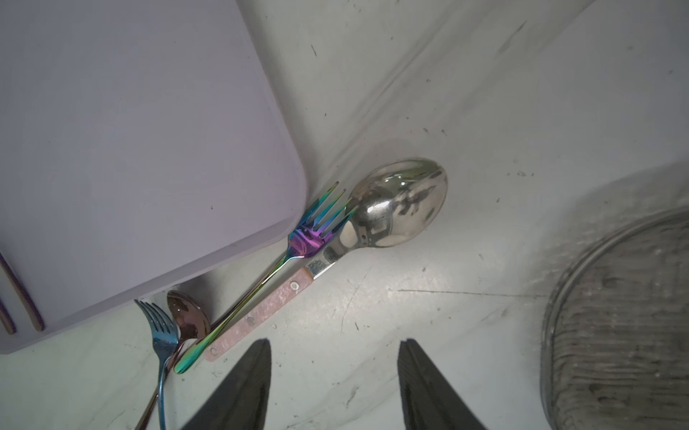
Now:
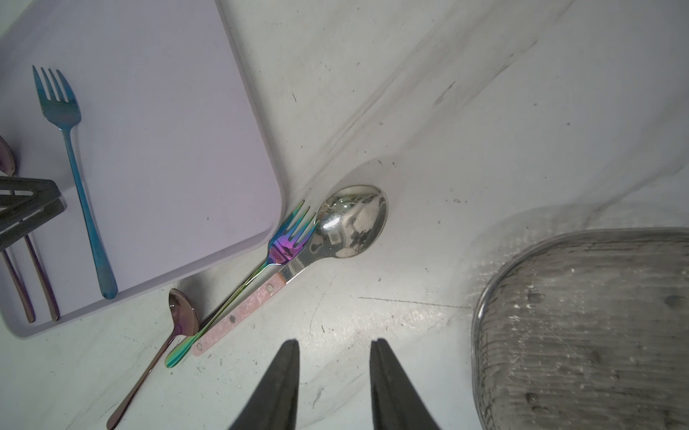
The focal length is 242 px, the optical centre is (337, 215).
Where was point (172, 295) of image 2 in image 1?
[174, 298]
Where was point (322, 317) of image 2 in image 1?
[355, 313]
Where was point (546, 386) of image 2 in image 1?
[615, 376]
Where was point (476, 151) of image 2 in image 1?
[549, 112]
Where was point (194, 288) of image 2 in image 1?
[200, 288]
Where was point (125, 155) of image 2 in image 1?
[98, 134]
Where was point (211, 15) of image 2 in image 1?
out of view
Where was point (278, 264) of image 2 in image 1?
[301, 258]
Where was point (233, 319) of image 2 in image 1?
[251, 321]
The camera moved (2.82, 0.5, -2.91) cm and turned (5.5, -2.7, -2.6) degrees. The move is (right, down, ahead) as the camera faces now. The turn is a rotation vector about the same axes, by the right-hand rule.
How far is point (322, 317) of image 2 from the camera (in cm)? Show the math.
Match in image 1: (355, 313)
Lens distortion: small
Corrected for the turn = (355, 313) rotated by (-5.5, 2.7, 2.6) degrees = (362, 343)
Disparity in x = 362 - 322 = 40 px
Pixels from centre = 362 - 337 = 25 px
Depth = (focal length · move right - pixels from centre · move ahead) / disparity = (242 · 2.82 - 25 · (-2.91)) / 40 = (682.44 - (-72.75)) / 40 = 755.19 / 40 = 18.9 cm
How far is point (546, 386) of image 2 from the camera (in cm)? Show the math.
Match in image 1: (615, 376)
Lens distortion: small, but non-square pixels can throw off triangulation
Depth by eye ≈ 14.6 cm
